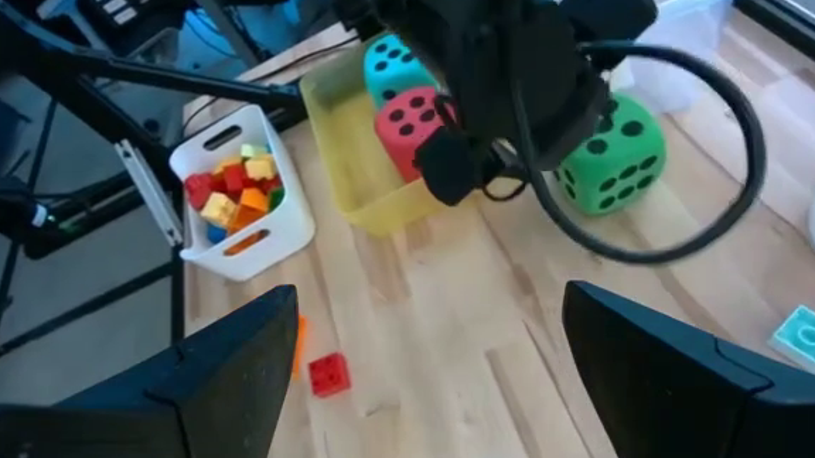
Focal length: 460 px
Project the fingertip-to-small teal card seen at (804, 331) vector onto the approach axis: how long is it?
A) 601 millimetres
B) 330 millimetres
C) 181 millimetres
Answer:
C
Where does the small teal card seen at (804, 331) sit laterally compared with the fingertips?
A) 275 millimetres right
B) 275 millimetres left
Answer:
A
What vertical offset, in the gripper frame, lies between the small teal card seen at (804, 331) and the gripper's approach axis?
A) 123 millimetres up
B) 123 millimetres down
Answer:
B
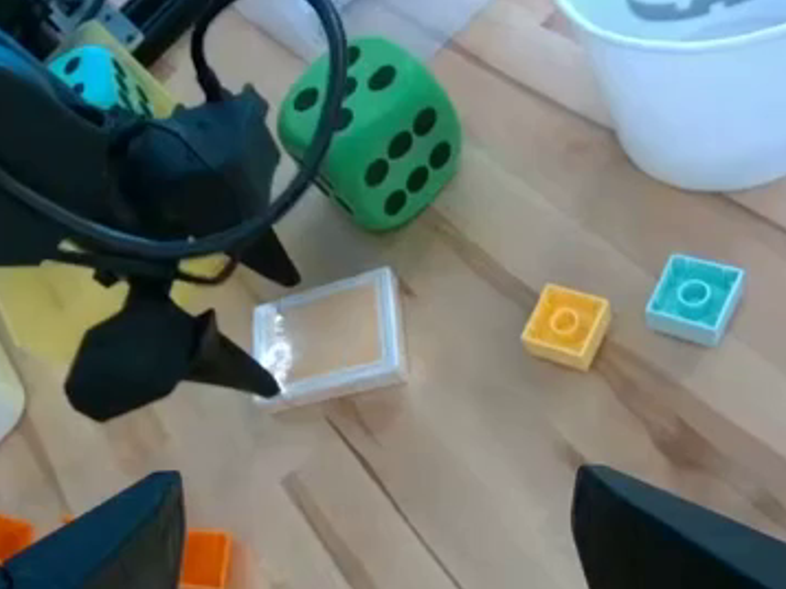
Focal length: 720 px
Project the fingertip-to-green die seen at (383, 130) vector onto the approach axis: how long is it?
A) 567 millimetres
B) 167 millimetres
C) 308 millimetres
Answer:
C
What vertical offset, in the gripper frame, lies between the green die seen at (383, 130) and the gripper's approach axis?
A) 49 millimetres up
B) 49 millimetres down
Answer:
A
